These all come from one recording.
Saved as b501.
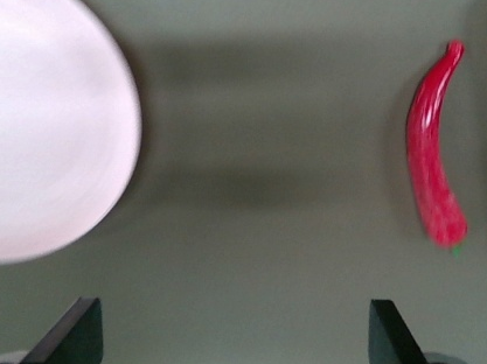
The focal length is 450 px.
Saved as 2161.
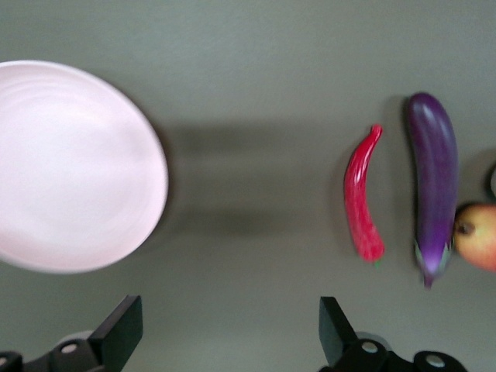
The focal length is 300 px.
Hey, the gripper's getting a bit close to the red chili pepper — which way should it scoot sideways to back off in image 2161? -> left
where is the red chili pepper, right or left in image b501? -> right
